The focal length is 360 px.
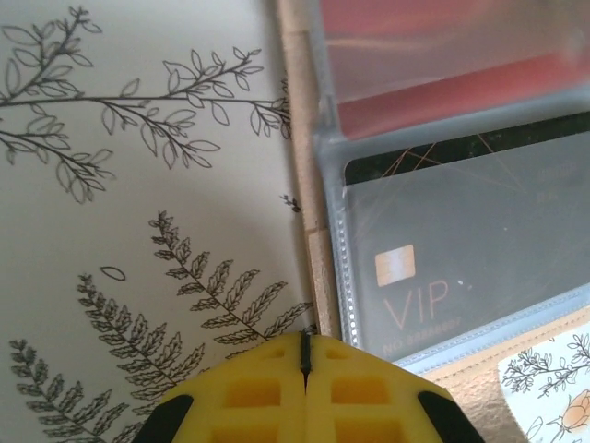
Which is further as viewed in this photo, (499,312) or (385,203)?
(499,312)

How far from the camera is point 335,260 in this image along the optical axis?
9.3 centimetres

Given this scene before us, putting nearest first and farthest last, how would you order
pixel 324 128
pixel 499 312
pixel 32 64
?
pixel 32 64
pixel 324 128
pixel 499 312

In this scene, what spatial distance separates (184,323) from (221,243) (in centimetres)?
2.1

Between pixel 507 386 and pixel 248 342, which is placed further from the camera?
pixel 507 386

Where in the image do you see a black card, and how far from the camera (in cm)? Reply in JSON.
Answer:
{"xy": [461, 249], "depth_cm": 10.6}

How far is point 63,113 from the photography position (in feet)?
0.221

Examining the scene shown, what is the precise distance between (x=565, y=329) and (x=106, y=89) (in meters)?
0.163

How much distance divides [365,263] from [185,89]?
61mm

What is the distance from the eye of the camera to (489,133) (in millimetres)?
102

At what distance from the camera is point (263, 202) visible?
0.084 m

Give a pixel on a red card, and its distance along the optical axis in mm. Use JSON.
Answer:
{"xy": [442, 101], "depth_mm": 95}

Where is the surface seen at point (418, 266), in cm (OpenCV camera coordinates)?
(3.4, 1.3, 10.2)

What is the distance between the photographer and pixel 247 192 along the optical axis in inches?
3.23

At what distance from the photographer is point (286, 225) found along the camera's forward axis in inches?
3.42

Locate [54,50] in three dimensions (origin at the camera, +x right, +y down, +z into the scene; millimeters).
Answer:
(-45, -31, 65)

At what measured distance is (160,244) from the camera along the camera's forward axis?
7.8 cm

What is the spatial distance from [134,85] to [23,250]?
39 mm

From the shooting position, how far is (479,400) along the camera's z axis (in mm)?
122
